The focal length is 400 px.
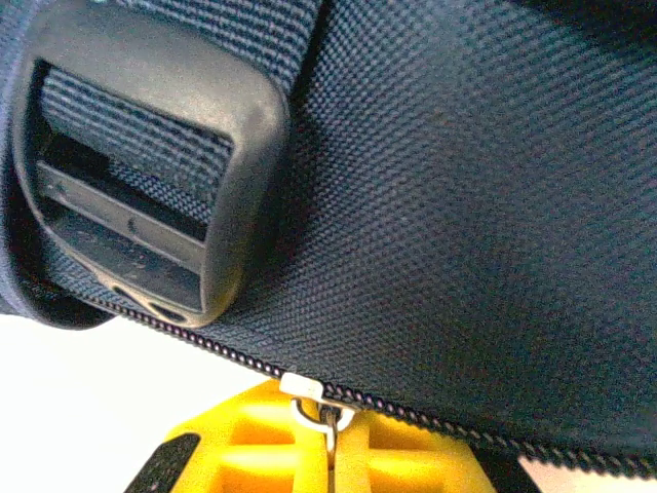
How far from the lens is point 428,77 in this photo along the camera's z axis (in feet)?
0.14

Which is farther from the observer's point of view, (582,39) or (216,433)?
(216,433)

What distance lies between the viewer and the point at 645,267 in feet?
0.15

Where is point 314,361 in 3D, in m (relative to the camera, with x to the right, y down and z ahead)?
(-0.002, 0.018, 0.063)

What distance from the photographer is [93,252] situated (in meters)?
0.06

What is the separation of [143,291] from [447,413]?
0.05 metres

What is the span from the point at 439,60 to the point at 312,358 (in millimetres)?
45

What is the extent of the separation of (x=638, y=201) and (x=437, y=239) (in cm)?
2.1

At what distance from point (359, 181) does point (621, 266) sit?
3.1cm

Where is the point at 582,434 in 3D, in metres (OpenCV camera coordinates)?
(0.034, 0.025, 0.053)

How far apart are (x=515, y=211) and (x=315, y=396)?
40mm

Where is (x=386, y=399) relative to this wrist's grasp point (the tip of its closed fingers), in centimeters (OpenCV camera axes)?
(0.8, -1.0, -3.2)

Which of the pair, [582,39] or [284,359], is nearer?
[582,39]

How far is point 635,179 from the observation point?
0.04 m

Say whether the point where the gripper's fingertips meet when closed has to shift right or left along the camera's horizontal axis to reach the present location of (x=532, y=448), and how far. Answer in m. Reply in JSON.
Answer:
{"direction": "right", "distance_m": 0.027}

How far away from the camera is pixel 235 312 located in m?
0.06

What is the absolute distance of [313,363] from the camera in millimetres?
63

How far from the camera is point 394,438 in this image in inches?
2.77

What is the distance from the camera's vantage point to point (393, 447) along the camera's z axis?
0.07 m

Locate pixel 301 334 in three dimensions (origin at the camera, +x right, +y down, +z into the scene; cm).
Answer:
(-0.4, 1.4, 6.1)

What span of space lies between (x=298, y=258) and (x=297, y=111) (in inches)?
0.78

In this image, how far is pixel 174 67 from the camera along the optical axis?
47mm

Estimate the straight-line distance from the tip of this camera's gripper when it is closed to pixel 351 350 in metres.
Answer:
0.04
